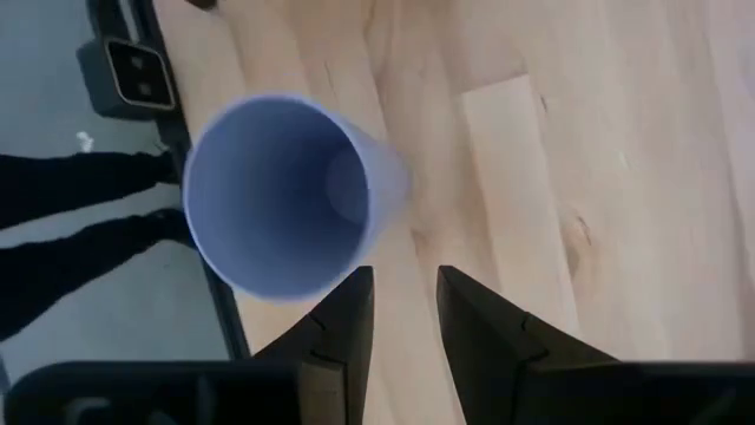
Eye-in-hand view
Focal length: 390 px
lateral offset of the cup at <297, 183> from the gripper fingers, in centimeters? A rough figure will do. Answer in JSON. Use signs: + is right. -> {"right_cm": -5}
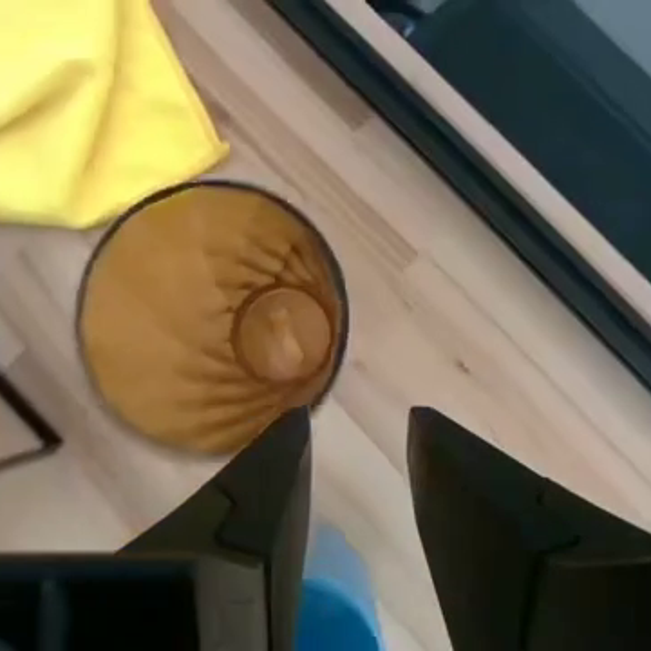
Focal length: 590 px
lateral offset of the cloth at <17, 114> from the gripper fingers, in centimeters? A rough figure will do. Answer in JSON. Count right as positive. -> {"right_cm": -19}
